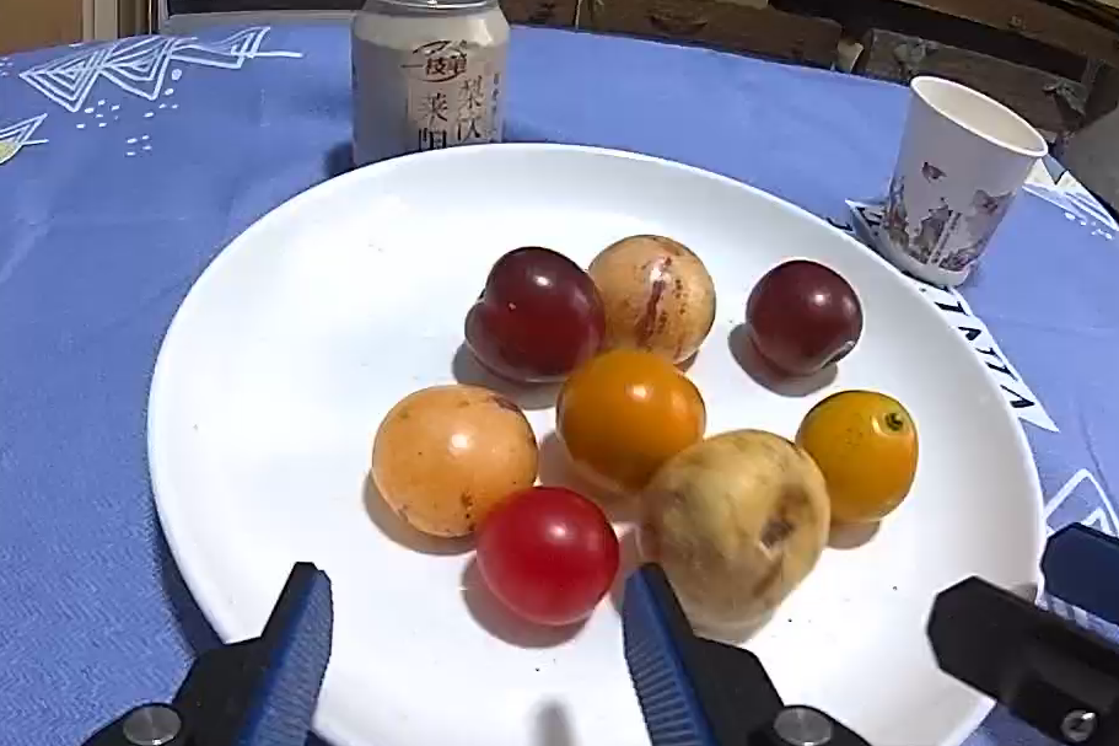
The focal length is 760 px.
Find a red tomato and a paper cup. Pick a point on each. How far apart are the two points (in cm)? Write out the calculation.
Red tomato: pixel (549, 556), depth ≈ 15.8 cm
Paper cup: pixel (961, 178), depth ≈ 27.1 cm
Gap in the image plane ≈ 23.5 cm
Depth gap = 27.1 - 15.8 = 11.3 cm
Total distance = sqrt(gap in the image plane^2 + depth gap^2) = sqrt(23.5^2 + 11.3^2) = 26.1 cm
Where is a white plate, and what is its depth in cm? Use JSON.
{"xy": [304, 375], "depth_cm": 22.1}
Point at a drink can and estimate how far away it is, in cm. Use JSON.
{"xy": [429, 74], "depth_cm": 27.0}
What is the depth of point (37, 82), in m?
0.396
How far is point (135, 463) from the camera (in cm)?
20.6
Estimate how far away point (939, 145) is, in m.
0.272
